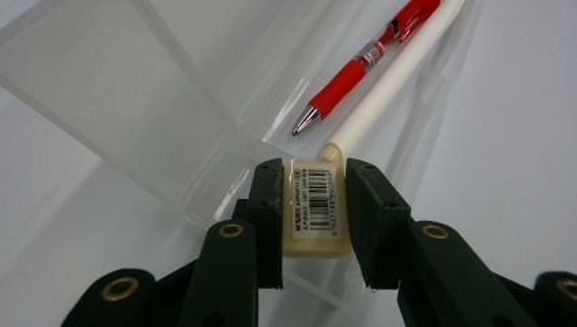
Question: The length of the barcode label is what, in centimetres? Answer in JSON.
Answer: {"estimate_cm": 2.2}

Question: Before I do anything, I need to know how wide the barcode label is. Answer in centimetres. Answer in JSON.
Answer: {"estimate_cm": 1.3}

